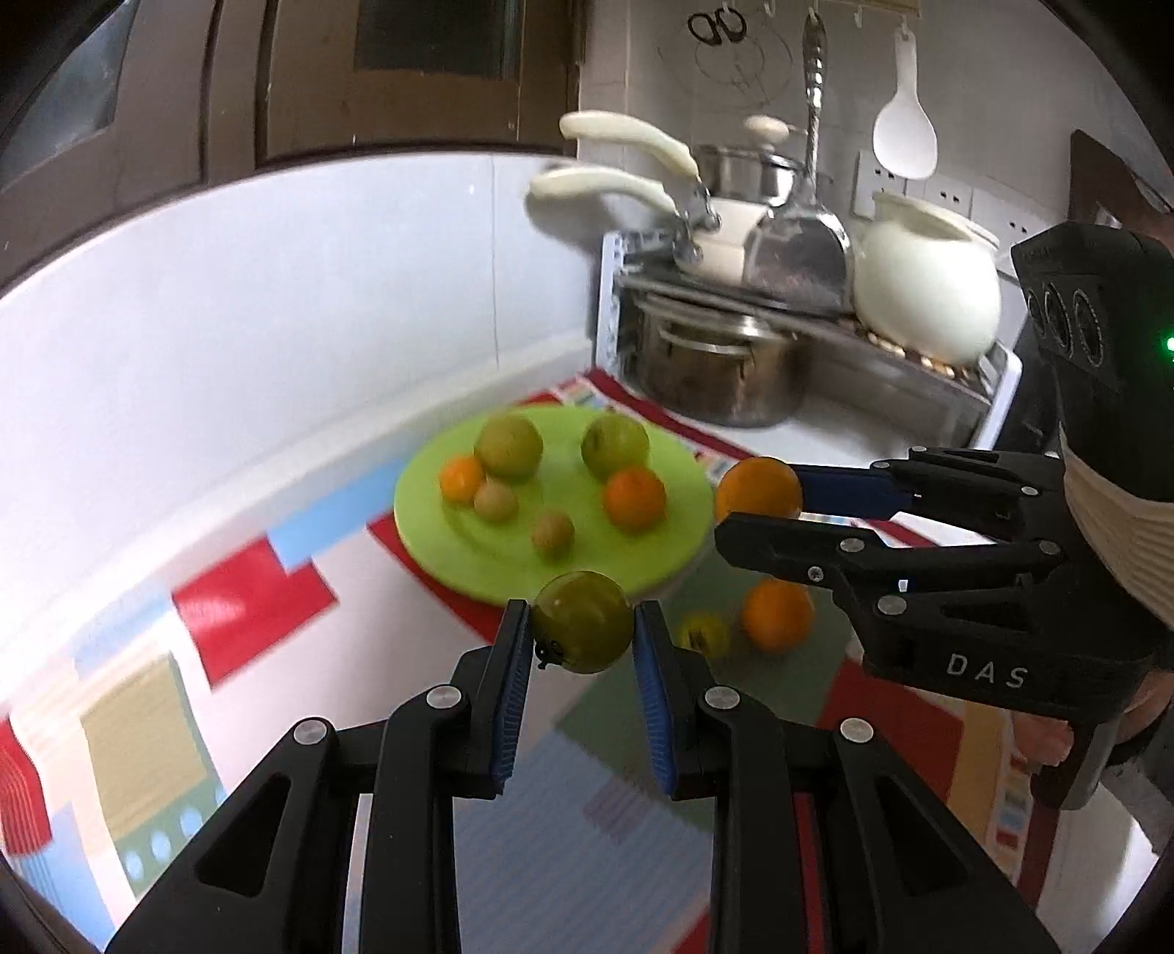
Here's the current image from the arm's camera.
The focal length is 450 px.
Input: Moving the dish rack near (905, 356) which way, right or left, would make it more off-centre in the picture?
Output: right
Input: Would the small yellow-green fruit near (705, 635) need a longer hook than the green fruit near (580, 621) to pull it in to the camera?
Output: yes
Input: If the two objects were slid sideways until they lined up along the camera's line of sight, which would be blocked from view, the small yellow-green fruit near (705, 635) or the green fruit near (580, 621)?
Output: the small yellow-green fruit
